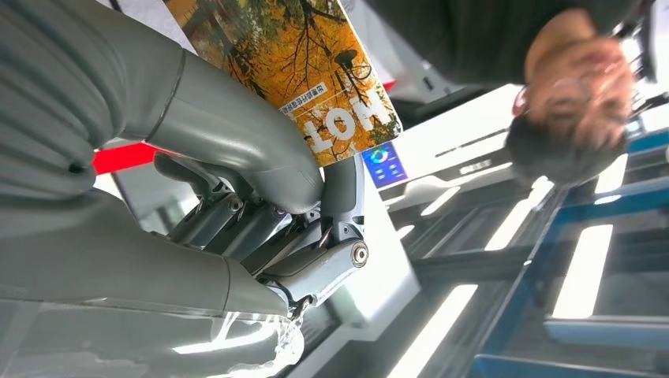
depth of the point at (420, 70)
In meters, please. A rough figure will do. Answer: approx. 1.09 metres
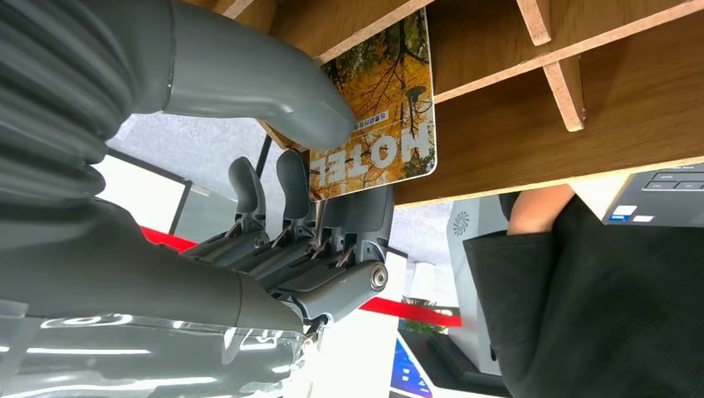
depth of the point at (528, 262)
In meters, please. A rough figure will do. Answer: approx. 0.56 metres
